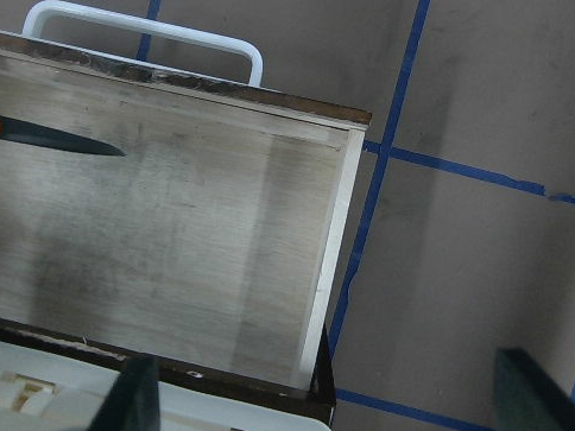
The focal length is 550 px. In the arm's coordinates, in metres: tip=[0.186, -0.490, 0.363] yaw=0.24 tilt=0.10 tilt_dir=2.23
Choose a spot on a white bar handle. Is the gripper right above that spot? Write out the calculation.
White bar handle: at (50, 7)
Where the gripper would land: (313, 239)
Error right in the image: about -0.181 m
Error up in the image: about 0.169 m
Image right, in the arm's axes = (cos(yaw), sin(yaw)) = (cos(0.24), sin(0.24)) = (0.971, 0.238)
Image up, in the arm's axes = (-sin(yaw), cos(yaw)) = (-0.238, 0.971)
Move = error right * image right + error up * image up = -0.181 * (0.971, 0.238) + 0.169 * (-0.238, 0.971) = (-0.216, 0.121) m
Goal = tip + move = (0.186, -0.490) + (-0.216, 0.121) = (-0.030, -0.369) m
Distance to move = sqrt((-0.216)^2 + 0.121^2) = 0.248 m
Lined up (within 0.02 m)? 0.248 >= 0.02, so no
